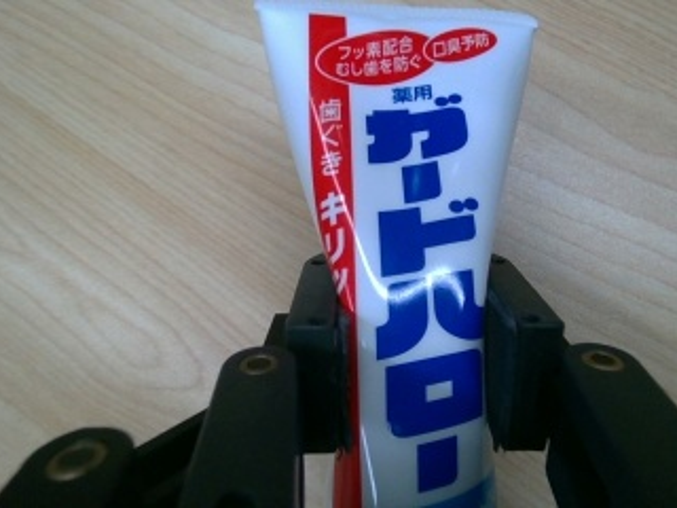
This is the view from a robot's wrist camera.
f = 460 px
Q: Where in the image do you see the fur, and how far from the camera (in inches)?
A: Fur not visible
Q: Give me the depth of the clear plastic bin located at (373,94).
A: Not in the image
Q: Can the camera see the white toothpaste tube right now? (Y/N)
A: Y
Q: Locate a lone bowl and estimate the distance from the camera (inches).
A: Not in the image
